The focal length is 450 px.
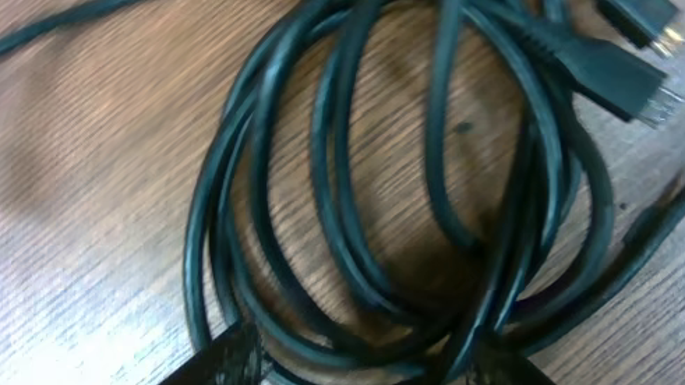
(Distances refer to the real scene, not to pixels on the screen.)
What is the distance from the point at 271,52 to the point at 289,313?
0.079 m

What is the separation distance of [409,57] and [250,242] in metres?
0.078

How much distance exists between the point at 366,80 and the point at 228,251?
0.228ft

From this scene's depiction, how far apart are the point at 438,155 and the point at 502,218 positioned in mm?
25

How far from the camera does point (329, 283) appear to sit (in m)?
0.140

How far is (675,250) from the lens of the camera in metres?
0.131

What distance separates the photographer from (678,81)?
0.138 meters

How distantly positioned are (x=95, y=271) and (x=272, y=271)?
59mm

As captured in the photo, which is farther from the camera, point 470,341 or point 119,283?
point 119,283

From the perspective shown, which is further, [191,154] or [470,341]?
[191,154]

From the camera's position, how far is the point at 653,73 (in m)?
0.115

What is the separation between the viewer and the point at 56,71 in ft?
0.519

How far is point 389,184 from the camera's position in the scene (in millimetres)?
142

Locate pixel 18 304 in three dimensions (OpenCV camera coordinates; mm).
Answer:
(-102, 36, 149)

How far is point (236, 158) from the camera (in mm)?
140

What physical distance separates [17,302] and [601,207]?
6.97 inches

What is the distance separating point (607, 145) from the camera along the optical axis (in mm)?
137

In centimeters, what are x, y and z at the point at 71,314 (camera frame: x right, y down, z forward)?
(-8.5, 3.8, 14.7)

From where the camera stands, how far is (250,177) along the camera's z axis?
0.136 metres

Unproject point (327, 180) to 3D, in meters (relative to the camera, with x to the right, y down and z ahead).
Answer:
(-0.004, -0.003, 0.132)
